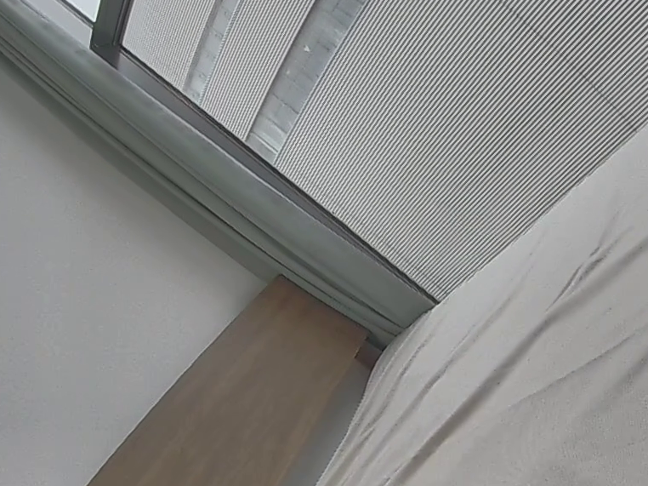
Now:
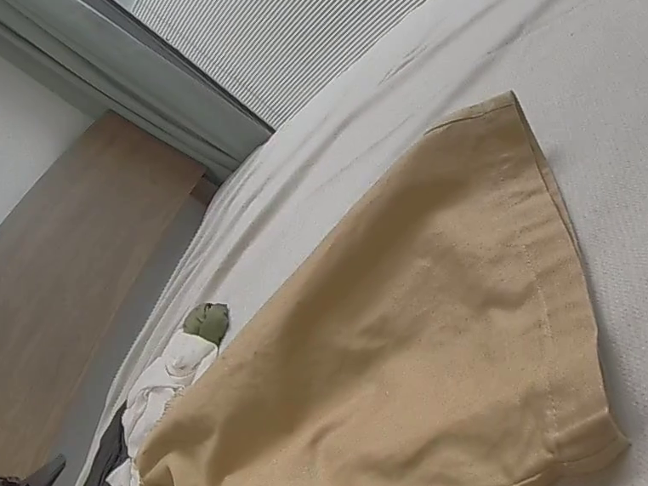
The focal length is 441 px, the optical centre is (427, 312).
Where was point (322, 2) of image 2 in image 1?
[481, 182]
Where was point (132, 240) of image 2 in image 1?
[303, 400]
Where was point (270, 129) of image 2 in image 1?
[432, 299]
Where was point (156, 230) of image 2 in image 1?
[325, 391]
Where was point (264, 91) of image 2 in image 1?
[426, 262]
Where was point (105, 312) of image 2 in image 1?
[277, 469]
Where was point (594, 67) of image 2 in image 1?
out of view
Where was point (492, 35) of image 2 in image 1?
out of view
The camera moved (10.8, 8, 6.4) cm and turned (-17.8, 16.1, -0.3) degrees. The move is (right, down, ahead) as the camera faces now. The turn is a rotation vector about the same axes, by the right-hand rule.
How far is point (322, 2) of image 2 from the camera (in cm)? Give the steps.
Match in image 1: (481, 182)
Lens distortion: too large to triangulate
Estimated depth ≈ 103.3 cm
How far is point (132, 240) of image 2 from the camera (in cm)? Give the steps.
Match in image 1: (303, 400)
Lens distortion: too large to triangulate
Estimated depth ≈ 109.6 cm
